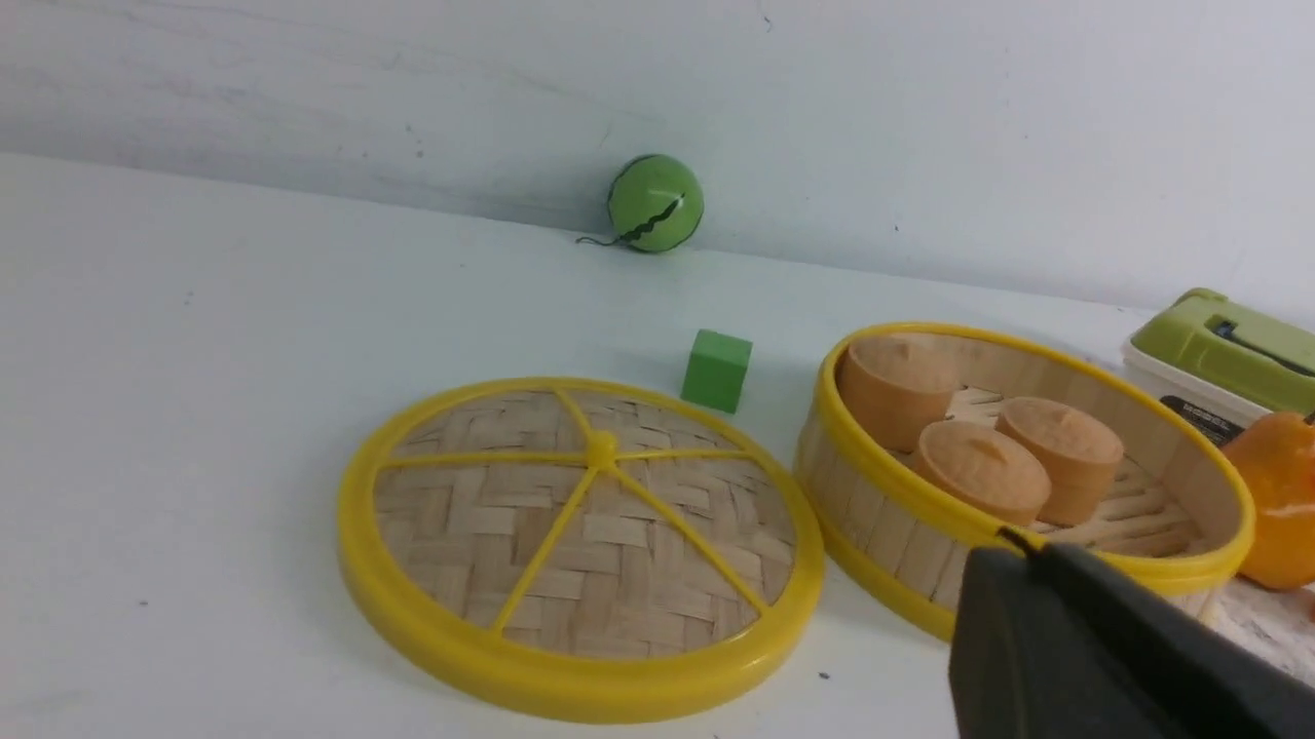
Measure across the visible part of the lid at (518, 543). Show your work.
True size ≈ 21.2 cm
Edges: (337, 524), (822, 576)
Size in pixels = sqrt((822 - 337)^2 + (576 - 524)^2) = 488 px
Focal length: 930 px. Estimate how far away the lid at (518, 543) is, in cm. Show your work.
Distance = focal length * true size / size in pixels = 930 * 21.2 / 488 = 40.4 cm
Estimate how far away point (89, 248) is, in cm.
57.9
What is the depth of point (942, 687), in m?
0.398
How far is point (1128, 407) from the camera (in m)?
0.540
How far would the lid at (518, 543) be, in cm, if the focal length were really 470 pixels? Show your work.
Distance = focal length * true size / size in pixels = 470 * 21.2 / 488 = 20.4 cm
